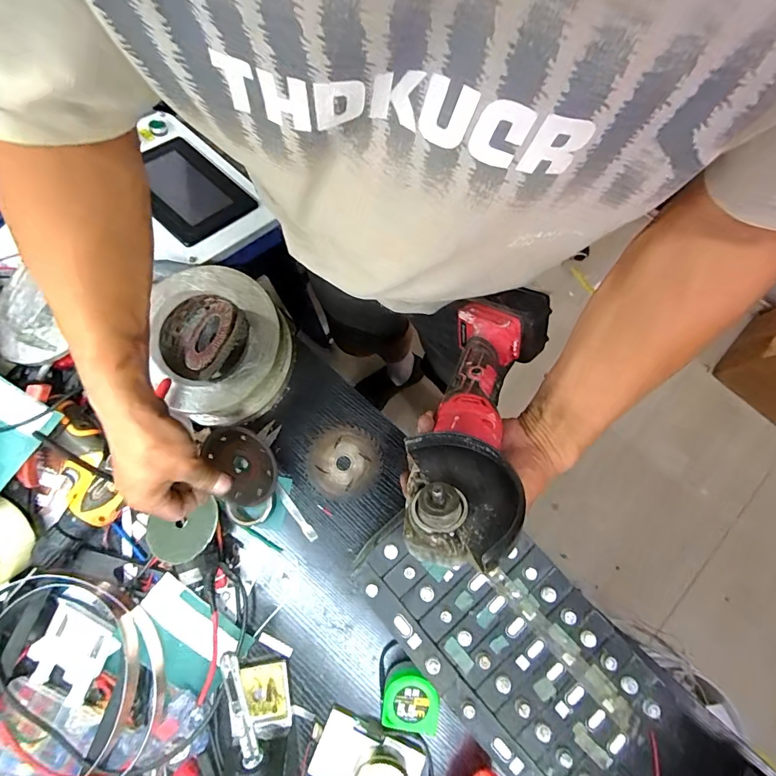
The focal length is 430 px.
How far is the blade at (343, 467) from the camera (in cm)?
57.6
